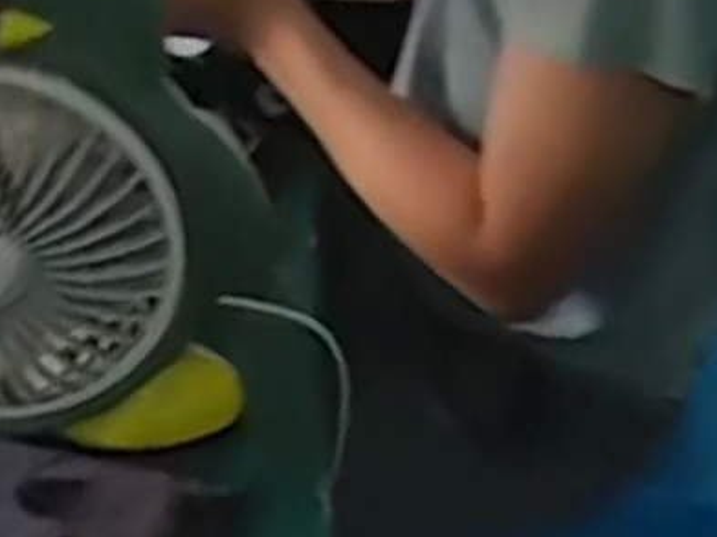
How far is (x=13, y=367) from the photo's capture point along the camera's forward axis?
0.639 metres

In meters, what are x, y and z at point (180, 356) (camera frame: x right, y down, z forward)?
(-0.090, 0.045, 0.663)

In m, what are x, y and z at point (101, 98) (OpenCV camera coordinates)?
(-0.114, -0.076, 0.576)

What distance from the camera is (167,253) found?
0.620 m

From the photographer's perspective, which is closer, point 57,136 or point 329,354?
point 57,136

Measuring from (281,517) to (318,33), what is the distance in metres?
0.334

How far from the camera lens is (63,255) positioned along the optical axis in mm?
615

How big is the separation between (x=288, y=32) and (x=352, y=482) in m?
0.351

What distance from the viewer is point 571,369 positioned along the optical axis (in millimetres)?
904

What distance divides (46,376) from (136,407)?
0.049 metres

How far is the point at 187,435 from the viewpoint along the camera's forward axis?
681 millimetres

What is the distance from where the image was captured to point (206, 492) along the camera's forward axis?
63.6 centimetres

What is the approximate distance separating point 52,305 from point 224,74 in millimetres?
346

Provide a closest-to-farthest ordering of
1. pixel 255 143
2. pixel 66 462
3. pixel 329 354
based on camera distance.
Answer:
pixel 66 462
pixel 329 354
pixel 255 143

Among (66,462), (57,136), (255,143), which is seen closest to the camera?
(57,136)

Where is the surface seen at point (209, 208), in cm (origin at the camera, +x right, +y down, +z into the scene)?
(-7.2, -2.9, 63.5)

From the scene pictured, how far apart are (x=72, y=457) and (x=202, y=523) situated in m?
0.081

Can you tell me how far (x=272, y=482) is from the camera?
0.656 metres

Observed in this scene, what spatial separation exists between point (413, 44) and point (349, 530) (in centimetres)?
37.9

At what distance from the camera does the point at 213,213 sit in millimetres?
639

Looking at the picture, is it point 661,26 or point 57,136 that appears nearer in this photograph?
point 57,136

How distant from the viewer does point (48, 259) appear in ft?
2.023
